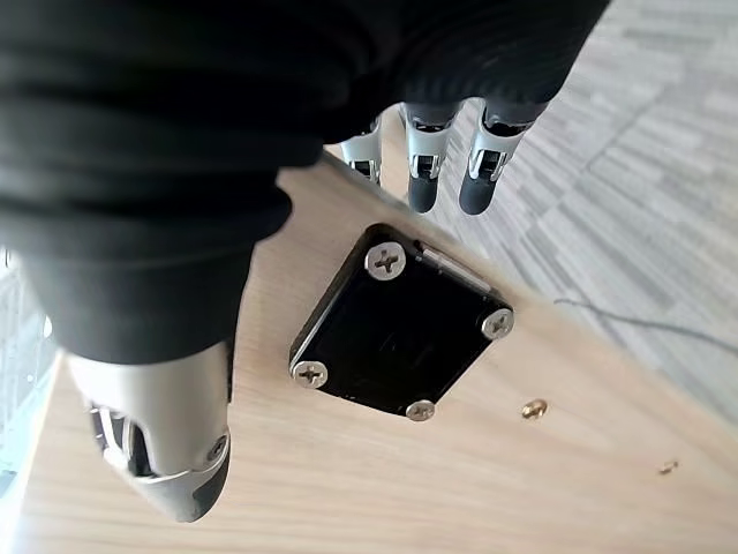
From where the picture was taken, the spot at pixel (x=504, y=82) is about 0.080 meters away.
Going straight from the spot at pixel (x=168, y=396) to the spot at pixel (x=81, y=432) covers 0.058 meters.
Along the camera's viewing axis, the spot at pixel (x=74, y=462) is 0.110 meters out.
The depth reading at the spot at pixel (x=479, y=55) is 0.069 meters.
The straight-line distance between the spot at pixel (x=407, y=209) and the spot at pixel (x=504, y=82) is 0.035 meters.
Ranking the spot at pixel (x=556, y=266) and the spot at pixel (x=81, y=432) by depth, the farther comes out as the spot at pixel (x=556, y=266).
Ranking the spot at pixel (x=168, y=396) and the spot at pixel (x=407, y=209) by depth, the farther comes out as the spot at pixel (x=407, y=209).
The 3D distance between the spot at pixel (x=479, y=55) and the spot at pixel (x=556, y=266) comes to 1.123 meters.
